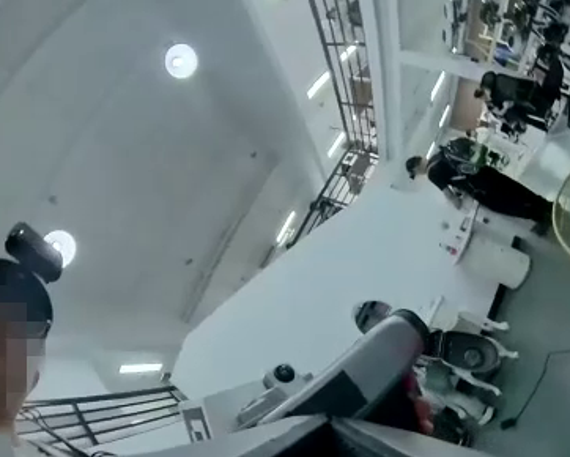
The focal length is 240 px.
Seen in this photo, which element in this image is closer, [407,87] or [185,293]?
[407,87]

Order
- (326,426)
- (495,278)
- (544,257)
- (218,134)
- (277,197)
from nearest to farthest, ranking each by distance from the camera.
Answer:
(326,426) < (544,257) < (495,278) < (218,134) < (277,197)

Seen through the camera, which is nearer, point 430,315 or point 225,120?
point 430,315

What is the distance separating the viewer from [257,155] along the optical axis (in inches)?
225.86

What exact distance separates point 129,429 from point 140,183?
3.62m

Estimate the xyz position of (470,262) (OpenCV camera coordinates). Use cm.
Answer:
(189.0, 24.5, 200.2)

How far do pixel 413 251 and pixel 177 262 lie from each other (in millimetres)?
4449

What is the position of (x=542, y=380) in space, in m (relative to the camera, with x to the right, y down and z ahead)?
(1.602, 0.834, 0.739)

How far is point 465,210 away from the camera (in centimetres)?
243.5

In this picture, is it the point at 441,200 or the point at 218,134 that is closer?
the point at 441,200

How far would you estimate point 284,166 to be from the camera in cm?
603.1

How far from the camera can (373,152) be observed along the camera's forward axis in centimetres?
529.7

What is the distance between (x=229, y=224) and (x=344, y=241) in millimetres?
3408

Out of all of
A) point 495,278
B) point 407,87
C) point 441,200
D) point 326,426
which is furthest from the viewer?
point 407,87

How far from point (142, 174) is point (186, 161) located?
33.13 inches

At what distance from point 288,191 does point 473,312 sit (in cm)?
515.2

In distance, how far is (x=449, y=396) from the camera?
4.683 ft

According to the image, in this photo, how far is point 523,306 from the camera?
141.7 cm

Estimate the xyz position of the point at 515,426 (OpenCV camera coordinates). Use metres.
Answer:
(1.467, 1.172, 0.714)

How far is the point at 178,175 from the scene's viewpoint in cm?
448.4

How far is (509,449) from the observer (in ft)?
2.06

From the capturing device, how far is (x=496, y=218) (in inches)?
85.70

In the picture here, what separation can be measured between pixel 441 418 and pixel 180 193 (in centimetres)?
521.2
